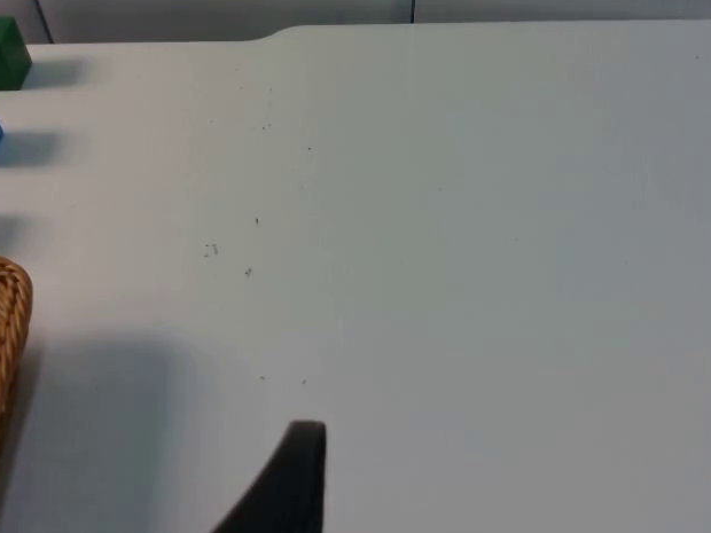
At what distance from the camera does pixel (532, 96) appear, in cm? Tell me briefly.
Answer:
Seen from the camera, pixel (532, 96) lies at a depth of 66.6 cm.
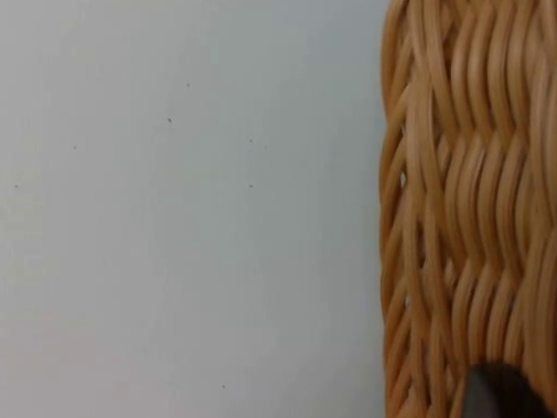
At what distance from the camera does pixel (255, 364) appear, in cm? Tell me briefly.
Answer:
Seen from the camera, pixel (255, 364) lies at a depth of 24.6 cm.
